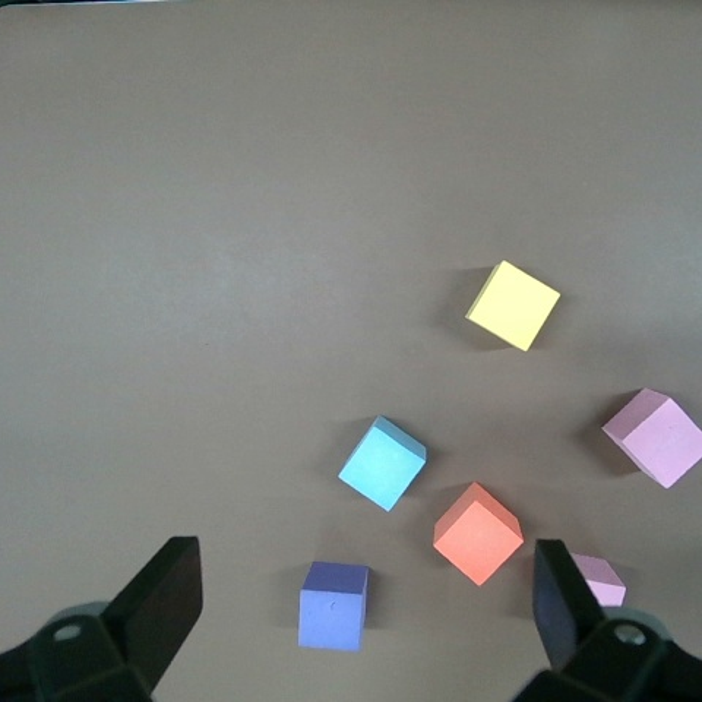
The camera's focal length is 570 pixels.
If this photo were mirrored horizontally, would the light blue block at <389, 457> appear to the left or right of the pink block at <653, 430>?
A: right B: left
A
To slide the pink cube at <607, 585> away from the purple cube at <334, 591>, which way should I push it, right or left, from the camera's view?
A: left B: right
B
If paint floods the photo upward from the bottom, does the pink block at <653, 430> stay clear of it longer than the pink cube at <607, 585>?
A: no B: yes
B
Of the orange block at <477, 534> and the pink cube at <607, 585>, how many sit further right in the photo than the pink cube at <607, 585>: one or none?
A: none B: one
A
Viewed from the camera, which direction does the pink block at <653, 430> move if it trades places with the purple cube at <334, 591>: left or right?
A: left B: right
A
